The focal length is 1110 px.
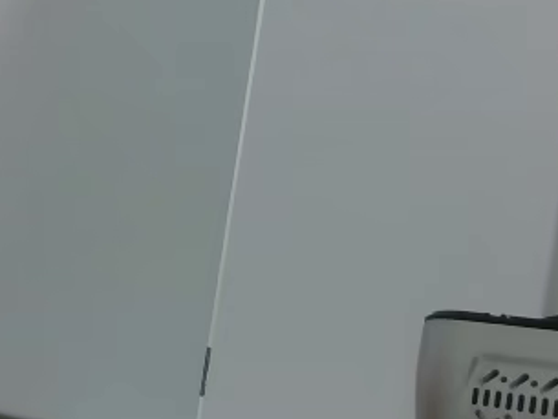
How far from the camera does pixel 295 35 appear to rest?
3.204 ft

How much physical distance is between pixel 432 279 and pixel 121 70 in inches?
12.06

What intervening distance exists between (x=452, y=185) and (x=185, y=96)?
0.742ft

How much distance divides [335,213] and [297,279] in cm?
6.4

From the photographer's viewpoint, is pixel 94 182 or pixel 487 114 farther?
pixel 487 114

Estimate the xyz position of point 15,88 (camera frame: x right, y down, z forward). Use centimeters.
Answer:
(-16.1, -7.5, 67.9)

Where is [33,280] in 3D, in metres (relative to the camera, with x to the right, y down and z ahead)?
(-0.160, 0.046, 0.716)

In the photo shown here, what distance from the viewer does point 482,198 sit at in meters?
0.909

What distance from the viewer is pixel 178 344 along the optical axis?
91.4 cm

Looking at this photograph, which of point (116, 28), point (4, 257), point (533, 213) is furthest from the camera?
point (533, 213)

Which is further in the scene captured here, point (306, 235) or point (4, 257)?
point (306, 235)

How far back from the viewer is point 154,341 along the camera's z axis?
877mm

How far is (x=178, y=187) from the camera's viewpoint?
0.884 meters

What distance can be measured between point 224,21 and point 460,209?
244mm

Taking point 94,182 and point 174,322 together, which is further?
point 174,322

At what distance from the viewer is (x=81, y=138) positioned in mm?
751

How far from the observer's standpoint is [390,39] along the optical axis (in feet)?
3.118

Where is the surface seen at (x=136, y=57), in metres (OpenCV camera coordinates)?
(-0.102, -0.109, 0.804)

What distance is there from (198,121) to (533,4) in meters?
0.276

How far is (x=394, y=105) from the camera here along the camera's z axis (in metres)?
0.942

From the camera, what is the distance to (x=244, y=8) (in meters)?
0.953

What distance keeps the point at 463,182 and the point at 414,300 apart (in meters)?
0.103

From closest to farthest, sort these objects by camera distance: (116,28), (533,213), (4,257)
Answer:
(4,257)
(116,28)
(533,213)
